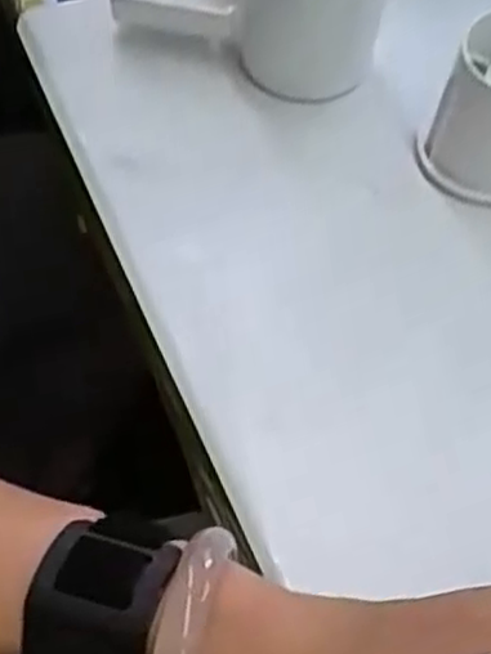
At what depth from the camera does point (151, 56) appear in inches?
16.90

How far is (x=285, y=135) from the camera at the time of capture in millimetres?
418

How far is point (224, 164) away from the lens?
0.414 meters

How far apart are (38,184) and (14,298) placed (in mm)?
98

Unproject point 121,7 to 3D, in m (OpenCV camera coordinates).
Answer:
(-0.056, -0.138, 0.421)

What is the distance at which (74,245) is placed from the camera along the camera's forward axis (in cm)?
70.3

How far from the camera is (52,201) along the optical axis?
679 mm

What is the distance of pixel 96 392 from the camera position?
0.773 m

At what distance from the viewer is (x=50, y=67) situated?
0.421 metres

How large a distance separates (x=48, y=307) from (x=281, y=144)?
0.366 metres

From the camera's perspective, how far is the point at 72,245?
27.65 inches

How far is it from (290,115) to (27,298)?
14.36 inches

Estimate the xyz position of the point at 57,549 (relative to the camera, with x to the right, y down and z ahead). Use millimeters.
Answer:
(-52, 61, 240)

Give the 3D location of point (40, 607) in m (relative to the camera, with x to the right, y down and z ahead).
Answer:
(-0.054, 0.074, 0.230)

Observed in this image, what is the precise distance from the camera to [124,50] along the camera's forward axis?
1.406 feet
